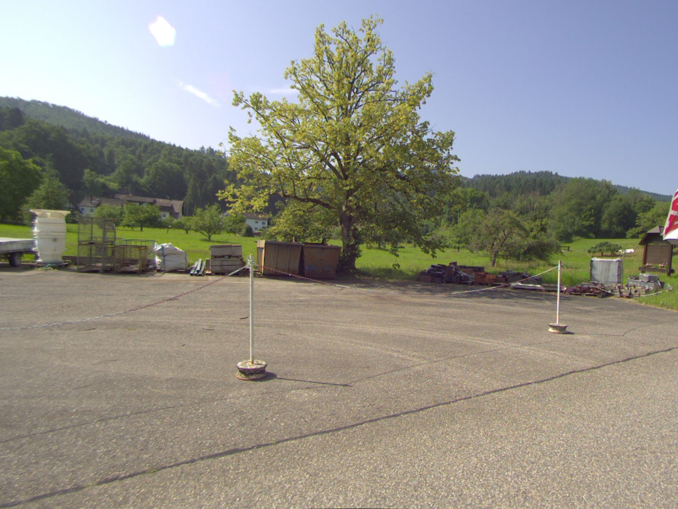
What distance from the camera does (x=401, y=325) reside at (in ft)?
26.1

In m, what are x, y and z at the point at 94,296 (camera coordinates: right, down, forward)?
(-5.62, 0.93, 9.91)

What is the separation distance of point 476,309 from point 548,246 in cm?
6791

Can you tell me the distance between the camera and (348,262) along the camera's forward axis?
19144mm

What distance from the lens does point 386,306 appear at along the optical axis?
10.2 metres

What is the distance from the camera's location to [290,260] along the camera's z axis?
16.4m

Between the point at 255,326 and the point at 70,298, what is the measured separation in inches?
193

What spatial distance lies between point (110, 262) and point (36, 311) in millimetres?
9213

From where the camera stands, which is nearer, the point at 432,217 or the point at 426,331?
the point at 426,331

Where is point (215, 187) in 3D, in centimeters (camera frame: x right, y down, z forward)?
(-517, -273, 1796)

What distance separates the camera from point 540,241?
70.0m

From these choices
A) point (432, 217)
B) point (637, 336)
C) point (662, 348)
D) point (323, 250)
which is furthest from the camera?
point (432, 217)

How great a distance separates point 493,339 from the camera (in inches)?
273

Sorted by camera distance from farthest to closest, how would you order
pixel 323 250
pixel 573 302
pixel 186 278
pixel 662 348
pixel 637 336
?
1. pixel 323 250
2. pixel 186 278
3. pixel 573 302
4. pixel 637 336
5. pixel 662 348

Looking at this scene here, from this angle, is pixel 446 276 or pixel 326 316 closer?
pixel 326 316

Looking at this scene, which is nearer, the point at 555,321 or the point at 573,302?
the point at 555,321

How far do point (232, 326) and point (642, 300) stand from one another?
1265 cm

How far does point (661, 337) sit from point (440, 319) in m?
4.01

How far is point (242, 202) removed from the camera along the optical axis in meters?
19.5

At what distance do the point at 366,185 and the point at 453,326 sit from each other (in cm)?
1164

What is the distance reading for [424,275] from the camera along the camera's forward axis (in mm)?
17892

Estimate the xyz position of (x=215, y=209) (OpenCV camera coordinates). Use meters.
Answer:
(-19.79, -7.04, 68.67)

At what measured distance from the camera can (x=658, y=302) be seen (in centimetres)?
1221
